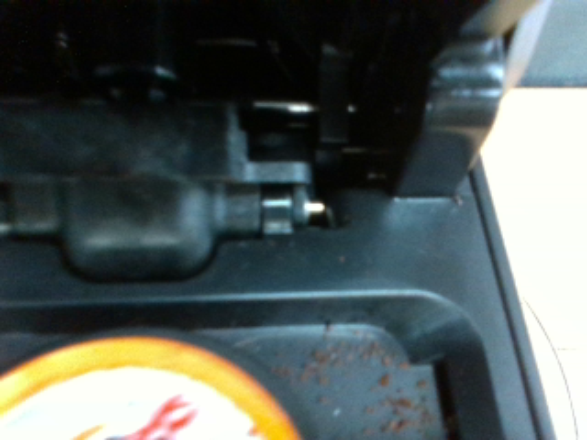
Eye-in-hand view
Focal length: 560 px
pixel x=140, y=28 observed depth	8.9 cm
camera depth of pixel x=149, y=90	8.9 cm
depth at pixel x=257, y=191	9.0 cm
